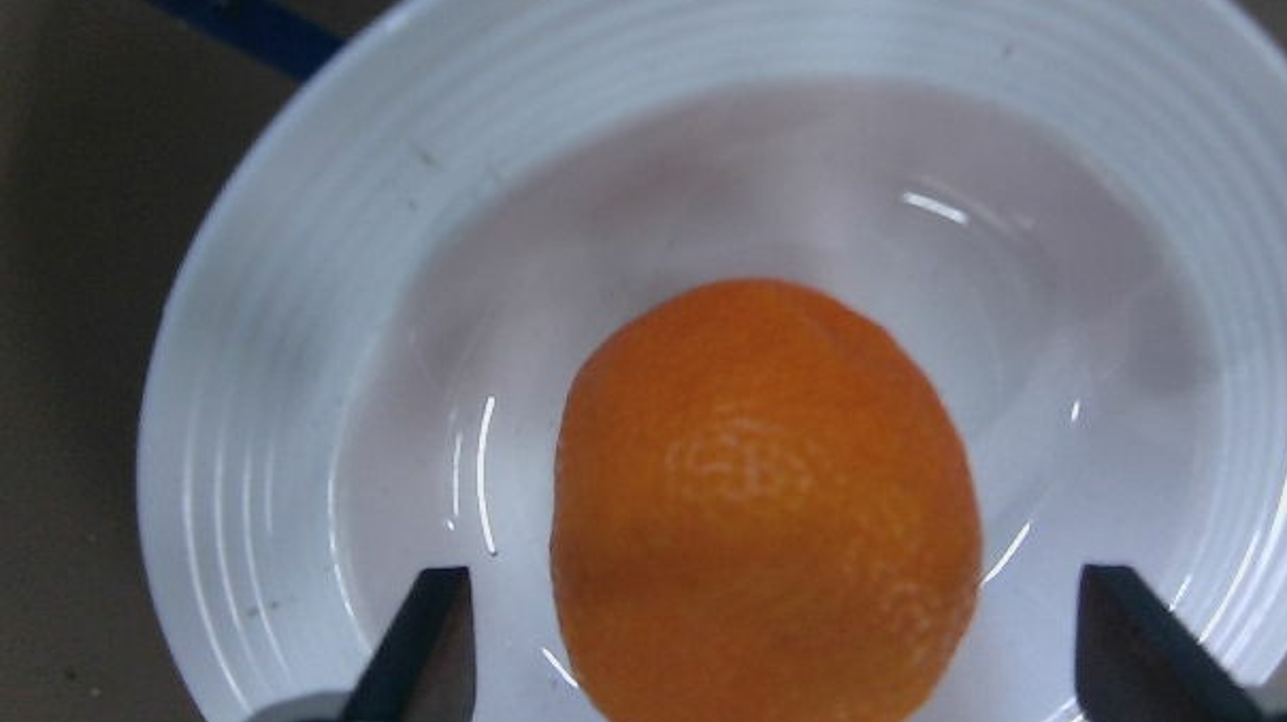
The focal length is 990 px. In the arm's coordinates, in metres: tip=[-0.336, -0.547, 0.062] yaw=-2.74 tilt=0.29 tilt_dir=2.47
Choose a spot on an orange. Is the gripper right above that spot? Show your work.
Orange: at (763, 548)
Spot straight below the gripper: (763, 597)
Error right in the image ≈ -0.001 m
Error up in the image ≈ 0.009 m
Image right, in the arm's axes = (cos(yaw), sin(yaw)) = (cos(-2.74), sin(-2.74)) = (-0.920, -0.391)
Image up, in the arm's axes = (-sin(yaw), cos(yaw)) = (0.391, -0.920)
Move = error right · image right + error up · image up = -0.001 · (-0.920, -0.391) + 0.009 · (0.391, -0.920) = (0.004, -0.008) m
Goal = tip + move = (-0.336, -0.547) + (0.004, -0.008) = (-0.332, -0.555) m
Distance to move = √(0.004² + (-0.008)²) = 0.009 m
Lined up (within 0.02 m)? 0.009 < 0.02, so yes
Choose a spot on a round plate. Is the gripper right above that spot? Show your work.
Round plate: at (925, 92)
Spot straight below the gripper: (763, 597)
Error right in the image ≈ 0.038 m
Error up in the image ≈ 0.073 m
Image right, in the arm's axes = (cos(yaw), sin(yaw)) = (cos(-2.74), sin(-2.74)) = (-0.920, -0.391)
Image up, in the arm's axes = (-sin(yaw), cos(yaw)) = (0.391, -0.920)
Move = error right · image right + error up · image up = 0.038 · (-0.920, -0.391) + 0.073 · (0.391, -0.920) = (-0.006, -0.082) m
Goal = tip + move = (-0.336, -0.547) + (-0.006, -0.082) = (-0.342, -0.629) m
Distance to move = √((-0.006)² + (-0.082)²) = 0.082 m
Lined up (within 0.02 m)? 0.082 ≥ 0.02, so no
